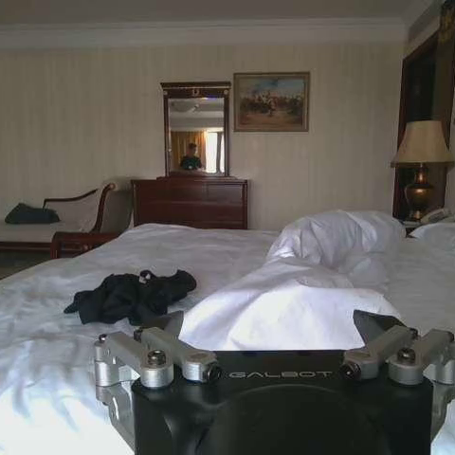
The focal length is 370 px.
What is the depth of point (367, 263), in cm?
94.9
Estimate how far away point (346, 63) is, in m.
3.83
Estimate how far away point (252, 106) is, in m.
3.94
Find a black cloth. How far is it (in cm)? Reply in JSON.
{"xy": [135, 298], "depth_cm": 86.6}
